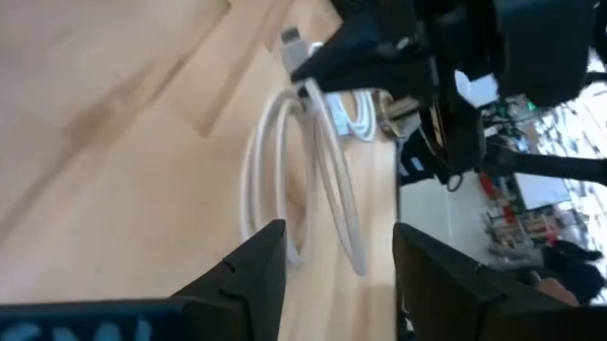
distance camera to the spot at (356, 308) (cm) = 32.9
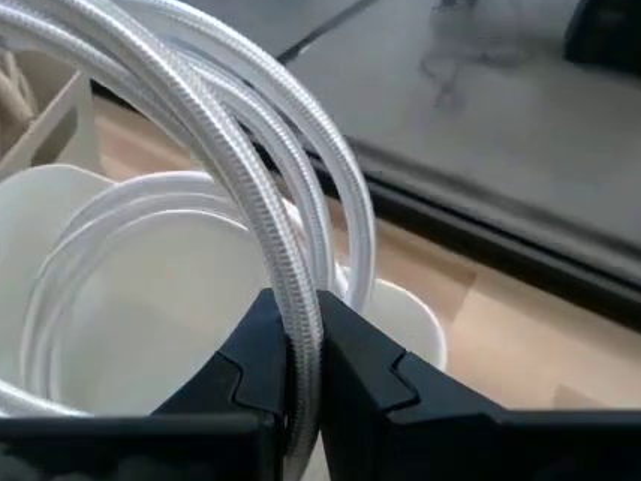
distance camera to the spot at (453, 334) (cm) = 26.6
